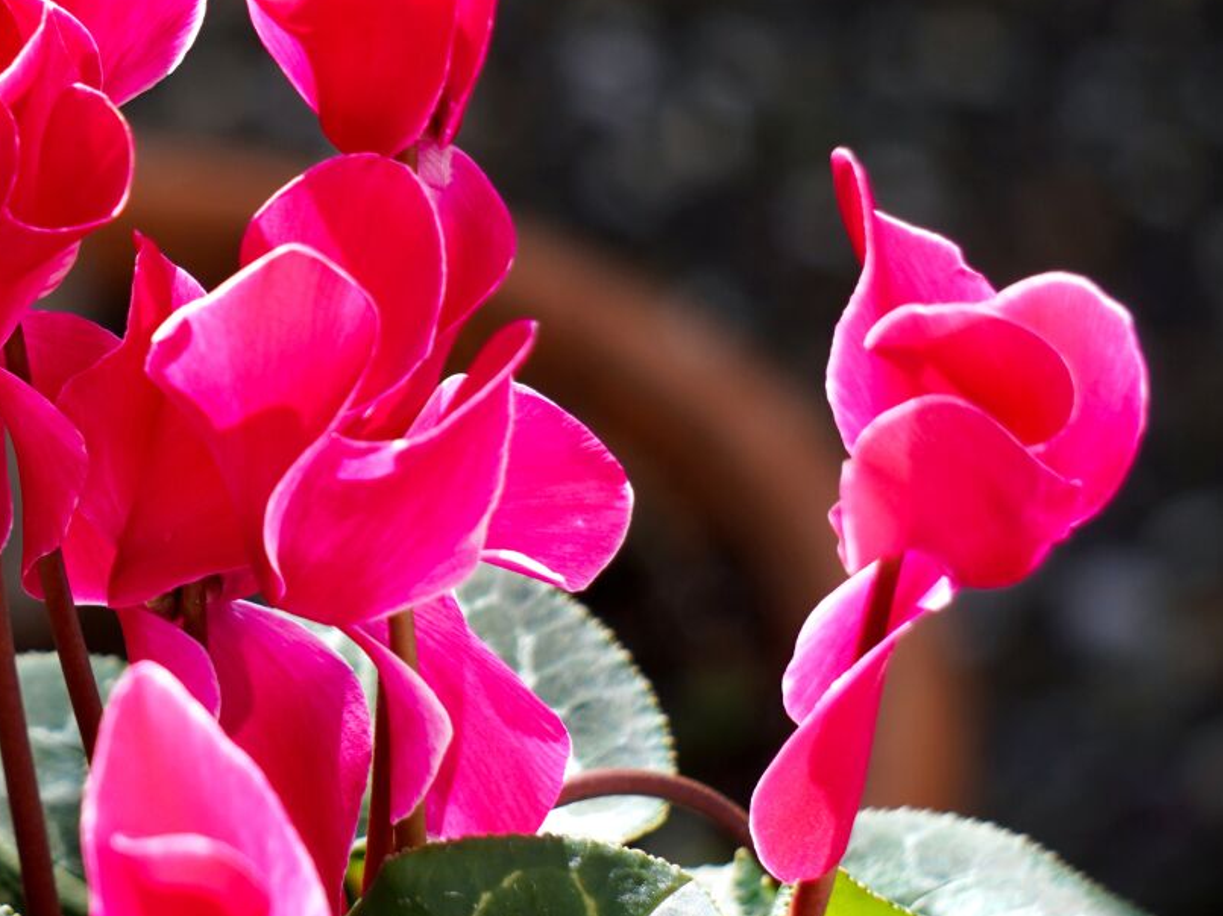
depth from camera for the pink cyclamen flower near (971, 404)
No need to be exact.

30 centimeters.

